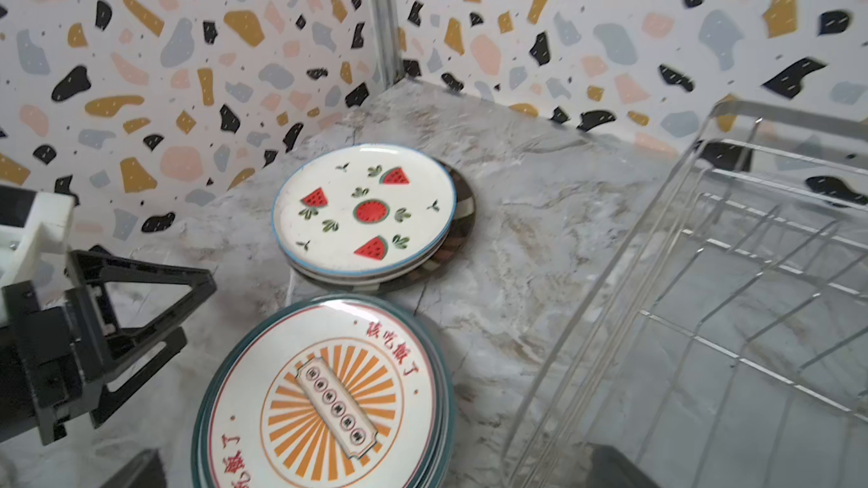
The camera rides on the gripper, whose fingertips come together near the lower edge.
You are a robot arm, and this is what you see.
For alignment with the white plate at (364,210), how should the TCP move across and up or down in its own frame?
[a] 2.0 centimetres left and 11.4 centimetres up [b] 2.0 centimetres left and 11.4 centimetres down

b

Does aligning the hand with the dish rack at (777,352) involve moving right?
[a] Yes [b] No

a

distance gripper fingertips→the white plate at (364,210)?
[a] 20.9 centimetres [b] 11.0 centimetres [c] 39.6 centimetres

c

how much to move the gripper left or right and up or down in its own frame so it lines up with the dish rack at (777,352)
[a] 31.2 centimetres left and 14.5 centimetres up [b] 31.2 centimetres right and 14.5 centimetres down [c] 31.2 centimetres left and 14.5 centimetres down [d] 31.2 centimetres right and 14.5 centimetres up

b

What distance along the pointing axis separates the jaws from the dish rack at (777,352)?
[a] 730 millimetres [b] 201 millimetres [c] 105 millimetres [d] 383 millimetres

b

